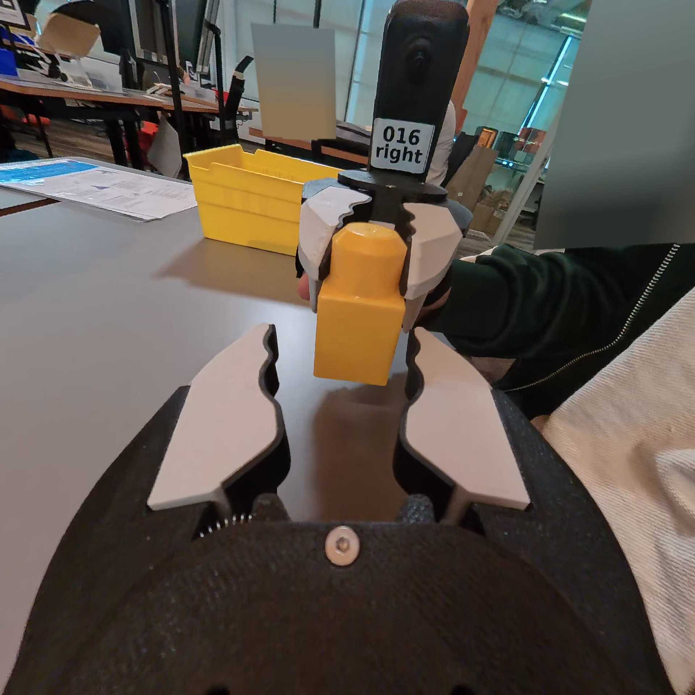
Between the spot at (665,484) and the spot at (456,100), the greater distance from the camera belongs to the spot at (456,100).
The spot at (26,387) appears at a camera distance of 0.19 metres.
For the spot at (162,54) versus the spot at (307,685), the deeper object is the spot at (162,54).
